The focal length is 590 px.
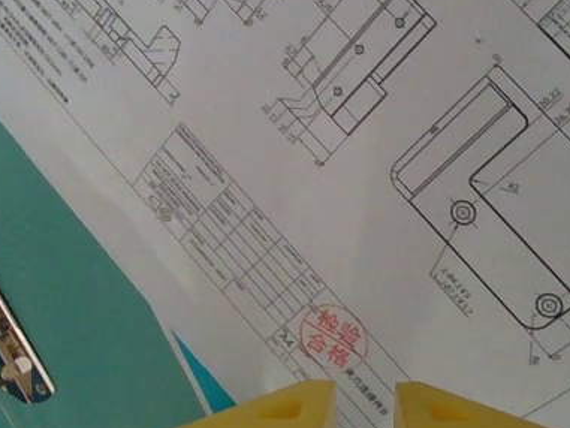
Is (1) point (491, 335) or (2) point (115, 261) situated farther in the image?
(2) point (115, 261)

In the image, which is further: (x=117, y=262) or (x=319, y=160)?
(x=117, y=262)

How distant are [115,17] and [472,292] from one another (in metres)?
0.153

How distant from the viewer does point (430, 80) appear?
0.159m

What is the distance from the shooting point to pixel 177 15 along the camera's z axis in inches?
7.82

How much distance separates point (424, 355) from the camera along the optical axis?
0.604 feet

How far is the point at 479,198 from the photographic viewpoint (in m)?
0.161

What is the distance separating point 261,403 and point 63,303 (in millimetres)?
212

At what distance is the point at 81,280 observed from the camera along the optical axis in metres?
0.262

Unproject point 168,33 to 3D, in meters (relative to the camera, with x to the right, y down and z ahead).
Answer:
(-0.039, -0.061, 0.203)

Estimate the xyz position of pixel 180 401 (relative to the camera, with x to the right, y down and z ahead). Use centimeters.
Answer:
(-4.2, 7.7, 25.0)

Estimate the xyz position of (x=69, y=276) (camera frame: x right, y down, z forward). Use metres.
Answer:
(-0.091, 0.026, 0.266)

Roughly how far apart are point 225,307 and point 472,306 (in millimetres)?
93

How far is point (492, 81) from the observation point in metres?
0.151

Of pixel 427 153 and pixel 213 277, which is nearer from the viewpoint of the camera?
pixel 427 153

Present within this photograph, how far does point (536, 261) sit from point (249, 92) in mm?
103

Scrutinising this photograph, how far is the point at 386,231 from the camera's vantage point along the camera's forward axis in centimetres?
17.9

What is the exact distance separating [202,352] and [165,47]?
0.377 feet

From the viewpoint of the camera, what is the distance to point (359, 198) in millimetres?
181

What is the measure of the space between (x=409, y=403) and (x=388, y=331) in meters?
0.110

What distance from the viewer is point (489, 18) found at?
146 mm
